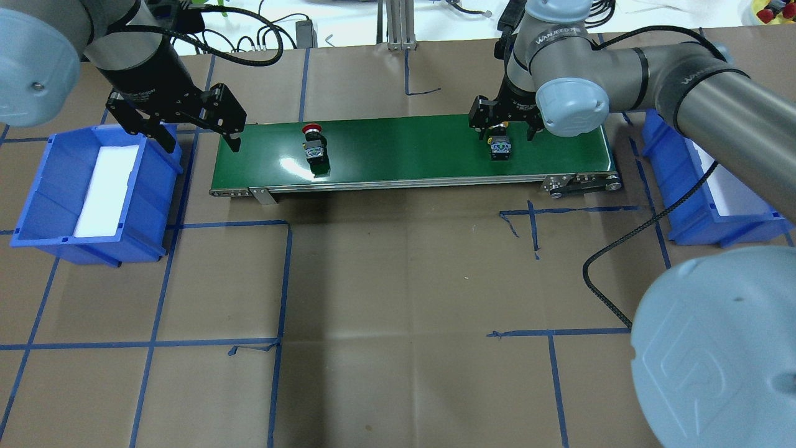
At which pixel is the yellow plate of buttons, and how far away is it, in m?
(768, 12), 1.126 m
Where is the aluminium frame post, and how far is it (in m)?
(400, 18), 0.987 m
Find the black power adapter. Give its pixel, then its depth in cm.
(306, 37), 120.9 cm
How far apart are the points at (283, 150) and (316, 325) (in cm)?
35.7
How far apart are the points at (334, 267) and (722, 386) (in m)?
0.70
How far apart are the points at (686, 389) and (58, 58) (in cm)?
44.5
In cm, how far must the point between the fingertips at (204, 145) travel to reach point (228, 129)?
7.4
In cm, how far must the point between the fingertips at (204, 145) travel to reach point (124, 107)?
10.3
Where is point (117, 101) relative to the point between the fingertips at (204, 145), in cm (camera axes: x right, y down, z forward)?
-6.2, -3.6, -8.8
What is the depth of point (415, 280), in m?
0.83
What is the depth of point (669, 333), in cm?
24.9
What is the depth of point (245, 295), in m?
0.83
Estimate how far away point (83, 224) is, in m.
0.88
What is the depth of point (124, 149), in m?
0.95
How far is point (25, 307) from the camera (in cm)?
85.3
